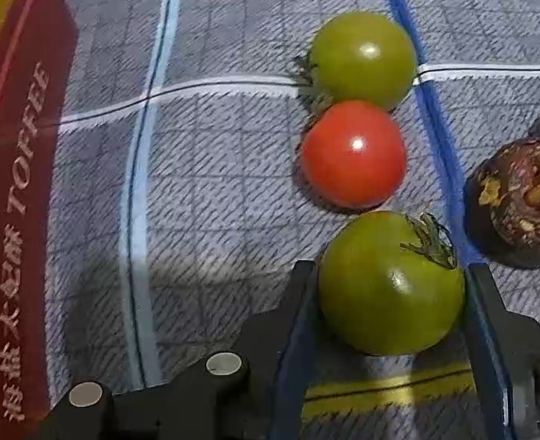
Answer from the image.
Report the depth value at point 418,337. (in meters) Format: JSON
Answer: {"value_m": 0.103}
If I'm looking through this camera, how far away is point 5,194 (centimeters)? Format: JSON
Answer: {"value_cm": 12.8}
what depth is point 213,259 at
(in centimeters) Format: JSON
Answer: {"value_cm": 14.2}
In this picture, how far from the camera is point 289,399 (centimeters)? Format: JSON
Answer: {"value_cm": 8.3}
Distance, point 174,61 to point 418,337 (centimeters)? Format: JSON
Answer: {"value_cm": 13.7}
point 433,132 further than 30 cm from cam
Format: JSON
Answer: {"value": false}
